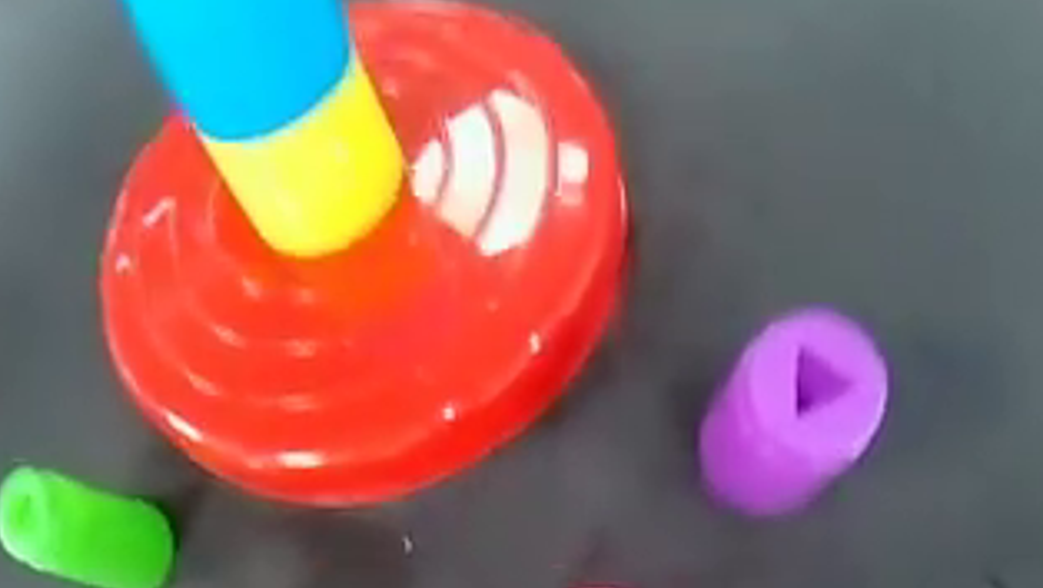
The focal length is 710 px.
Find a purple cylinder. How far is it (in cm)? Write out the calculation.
Location: (795, 410)
Edges: (738, 363), (846, 471)
Span in pixels = sqrt((846 - 738)**2 + (471 - 363)**2) = 153 px
Actual span ~ 3.1 cm
Depth = focal length * actual span / span in pixels = 710 * 3.1 / 153 = 14.4 cm
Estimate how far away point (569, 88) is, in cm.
19.7
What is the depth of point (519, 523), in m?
0.178
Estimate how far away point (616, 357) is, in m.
0.194
